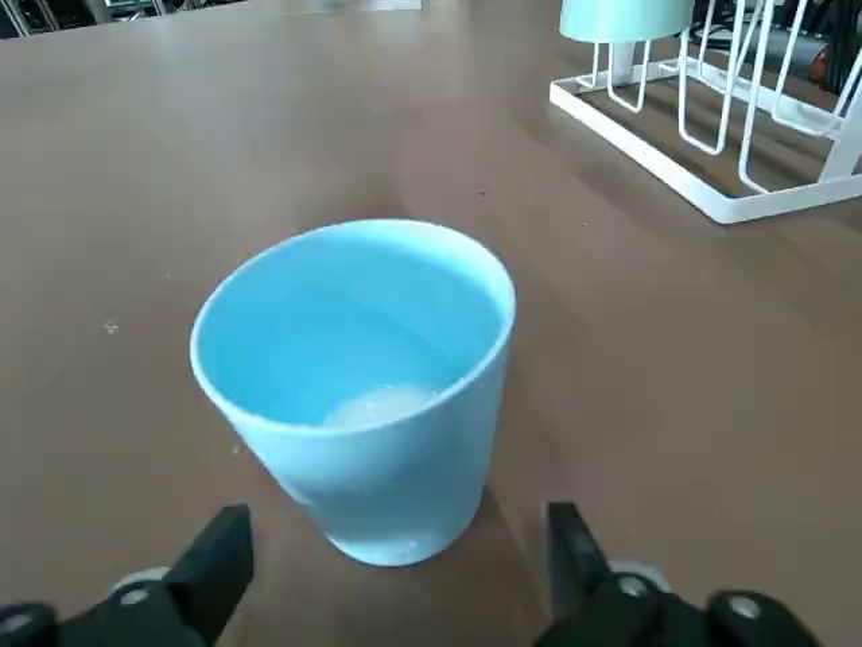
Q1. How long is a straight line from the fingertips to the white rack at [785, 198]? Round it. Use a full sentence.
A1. The distance separating the white rack from the fingertips is 27 cm.

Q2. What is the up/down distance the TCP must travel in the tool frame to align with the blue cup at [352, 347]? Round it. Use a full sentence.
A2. In the eye-in-hand camera, the up/down gap between the gripper's aim and the blue cup at [352, 347] is 5 cm up.

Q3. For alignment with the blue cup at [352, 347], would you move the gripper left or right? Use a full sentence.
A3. Measured against the claw, the blue cup at [352, 347] lies left.

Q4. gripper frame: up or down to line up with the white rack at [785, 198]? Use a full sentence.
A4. For pointing at the white rack at [785, 198], the required vertical shift in the gripper frame is up.

